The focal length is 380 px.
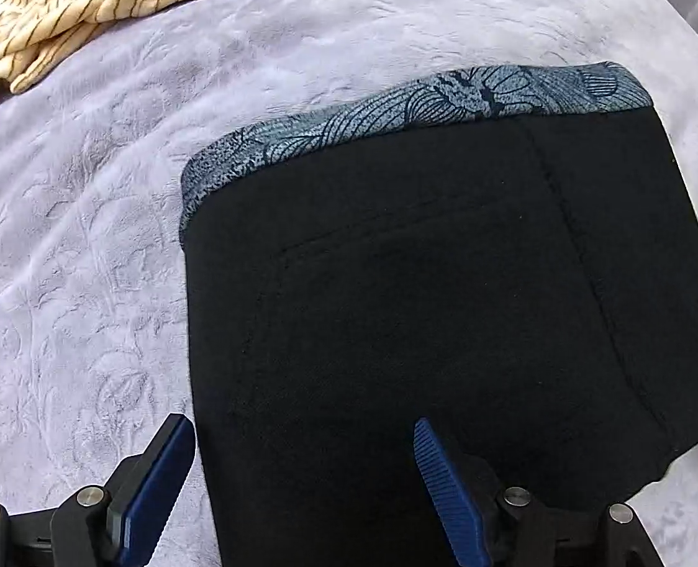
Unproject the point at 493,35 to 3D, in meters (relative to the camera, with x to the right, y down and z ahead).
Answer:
(0.103, -0.171, 0.210)

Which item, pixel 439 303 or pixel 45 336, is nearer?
pixel 439 303

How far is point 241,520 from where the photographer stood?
10.3 centimetres

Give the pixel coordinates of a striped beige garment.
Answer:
(65,1)

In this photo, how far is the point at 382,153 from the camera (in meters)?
0.141

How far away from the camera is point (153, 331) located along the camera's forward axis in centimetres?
17.7

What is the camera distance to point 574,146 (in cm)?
14.4

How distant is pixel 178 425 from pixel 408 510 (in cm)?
7.4

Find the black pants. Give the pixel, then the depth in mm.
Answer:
[431, 330], 120 mm

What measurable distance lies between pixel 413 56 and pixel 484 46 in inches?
2.10

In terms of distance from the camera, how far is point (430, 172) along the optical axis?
138mm

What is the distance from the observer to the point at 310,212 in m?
0.134

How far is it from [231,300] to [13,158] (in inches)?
10.59

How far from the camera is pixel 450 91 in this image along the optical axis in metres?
0.147

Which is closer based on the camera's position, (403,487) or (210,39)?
(403,487)

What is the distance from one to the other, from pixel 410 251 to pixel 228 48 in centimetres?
20.9

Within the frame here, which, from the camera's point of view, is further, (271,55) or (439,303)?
(271,55)

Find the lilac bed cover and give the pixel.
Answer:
(65, 243)

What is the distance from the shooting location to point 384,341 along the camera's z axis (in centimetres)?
11.9

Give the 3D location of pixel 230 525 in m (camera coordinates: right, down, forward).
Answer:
(-0.038, 0.080, 0.105)
